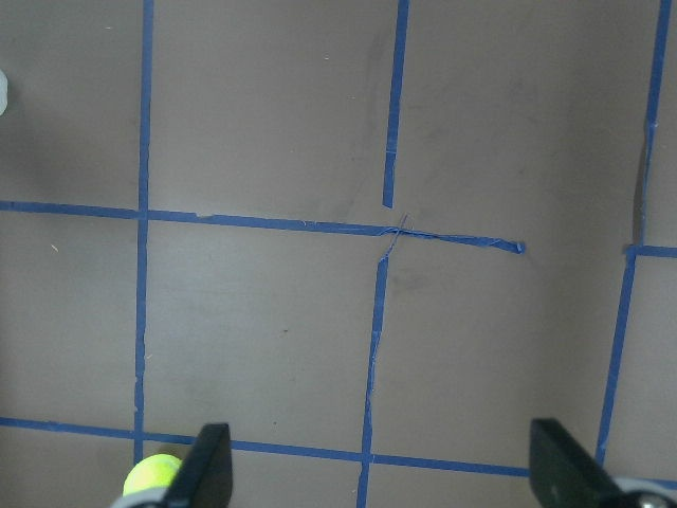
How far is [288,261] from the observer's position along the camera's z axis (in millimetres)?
492

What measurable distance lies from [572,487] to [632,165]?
1.406 feet

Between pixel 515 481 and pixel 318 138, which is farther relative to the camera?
pixel 515 481

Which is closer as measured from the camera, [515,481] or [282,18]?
[282,18]

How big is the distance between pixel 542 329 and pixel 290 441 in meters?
0.283

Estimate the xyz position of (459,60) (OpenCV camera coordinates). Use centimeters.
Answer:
(11.1, -18.1, 45.7)

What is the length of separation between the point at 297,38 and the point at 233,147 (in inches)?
4.71

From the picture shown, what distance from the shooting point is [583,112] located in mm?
456

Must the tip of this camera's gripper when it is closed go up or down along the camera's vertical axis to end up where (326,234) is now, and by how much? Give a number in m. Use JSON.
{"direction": "up", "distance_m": 0.079}

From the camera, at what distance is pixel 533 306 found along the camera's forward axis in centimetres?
48.3

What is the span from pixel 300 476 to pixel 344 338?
16.0 centimetres

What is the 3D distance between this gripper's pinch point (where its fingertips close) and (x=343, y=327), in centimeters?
33.8

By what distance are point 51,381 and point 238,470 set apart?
0.223m

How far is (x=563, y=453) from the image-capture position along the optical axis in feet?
0.402

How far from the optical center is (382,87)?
1.523 feet

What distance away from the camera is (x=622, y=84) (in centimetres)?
45.0

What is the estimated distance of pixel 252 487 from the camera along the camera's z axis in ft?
1.733

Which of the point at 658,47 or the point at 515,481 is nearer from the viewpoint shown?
the point at 658,47

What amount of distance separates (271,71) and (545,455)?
424 millimetres

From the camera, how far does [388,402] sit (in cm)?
50.5

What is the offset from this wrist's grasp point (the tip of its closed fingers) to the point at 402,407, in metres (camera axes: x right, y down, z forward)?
(0.052, 0.099, 0.345)

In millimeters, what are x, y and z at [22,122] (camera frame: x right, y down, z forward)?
(-318, -134, 490)

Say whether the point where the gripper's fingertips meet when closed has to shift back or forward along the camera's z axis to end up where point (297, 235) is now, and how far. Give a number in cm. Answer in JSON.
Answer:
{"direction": "forward", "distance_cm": 32.8}

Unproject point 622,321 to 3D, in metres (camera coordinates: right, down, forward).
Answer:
(0.277, 0.064, 0.479)

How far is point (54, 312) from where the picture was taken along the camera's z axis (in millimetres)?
515
